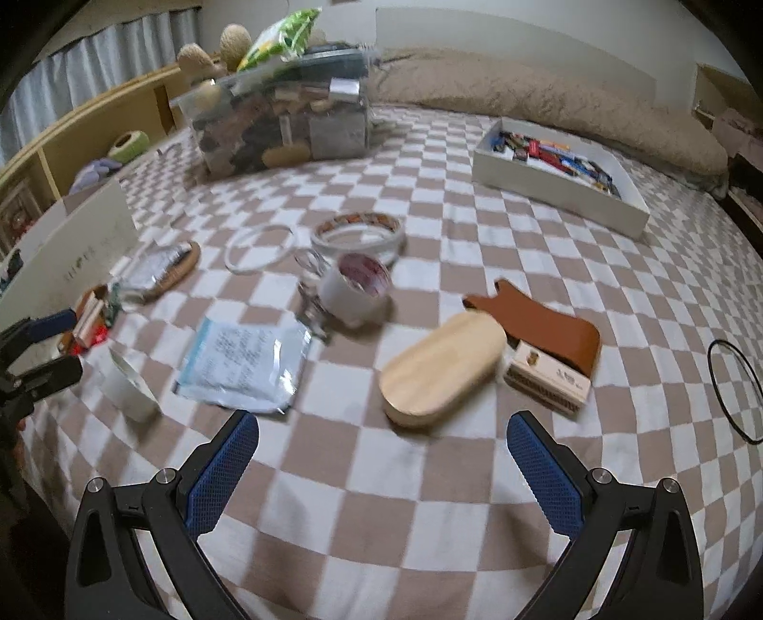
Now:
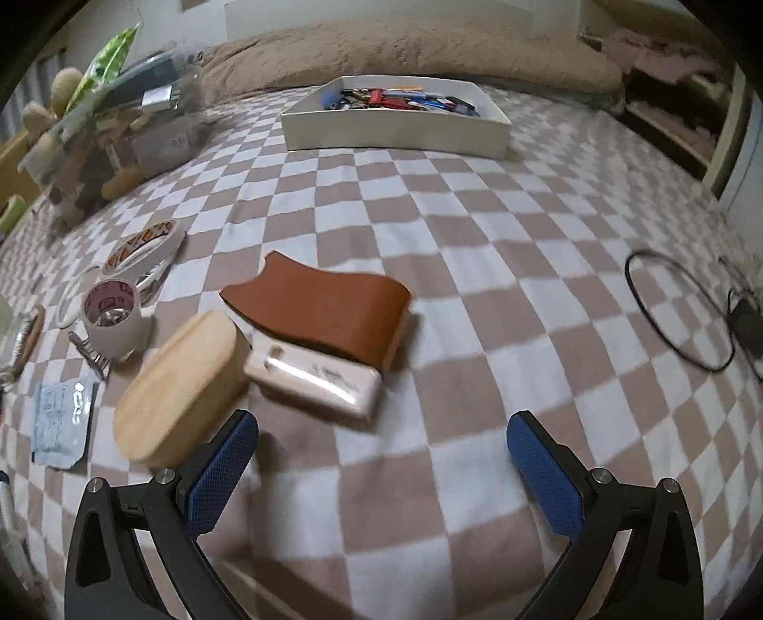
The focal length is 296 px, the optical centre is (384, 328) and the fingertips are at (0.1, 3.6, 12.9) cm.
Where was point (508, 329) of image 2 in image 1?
[642, 376]
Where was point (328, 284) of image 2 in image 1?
[550, 317]
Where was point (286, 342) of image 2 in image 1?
[538, 349]
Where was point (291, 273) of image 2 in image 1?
[520, 300]
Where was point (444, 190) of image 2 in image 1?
[603, 262]
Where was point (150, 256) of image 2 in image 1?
[383, 243]
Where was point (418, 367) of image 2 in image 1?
[596, 385]
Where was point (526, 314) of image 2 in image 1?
[652, 368]
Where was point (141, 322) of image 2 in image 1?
[380, 298]
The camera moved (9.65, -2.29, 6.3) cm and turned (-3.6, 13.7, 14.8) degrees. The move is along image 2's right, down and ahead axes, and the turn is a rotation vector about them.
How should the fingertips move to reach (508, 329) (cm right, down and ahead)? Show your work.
Same point in image 1: (642, 376)
Lens distortion: too large to triangulate
Depth by eye ≈ 14.8 cm
Right of the camera ≈ 6.7 cm
Down from the camera ≈ 0.1 cm
From the fingertips = (right, down, depth) - fingertips = (6.7, 0.1, 14.8) - (0.1, 3.6, 12.9) = (6.6, -3.5, 1.9) cm
Between the fingers? no
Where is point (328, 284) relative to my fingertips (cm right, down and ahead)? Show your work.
Same point in image 1: (550, 317)
Lens distortion: too large to triangulate
Depth by eye ≈ 14.4 cm
Right of the camera = (x - centre x) * depth / focal length = (328 - 384) * 14.4 / 296 = -2.7 cm
Down from the camera = (y - centre y) * depth / focal length = (284 - 328) * 14.4 / 296 = -2.1 cm
From the fingertips = (right, down, depth) - fingertips = (-2.7, -2.1, 14.4) - (0.1, 3.6, 12.9) = (-2.8, -5.7, 1.5) cm
Between the fingers? no
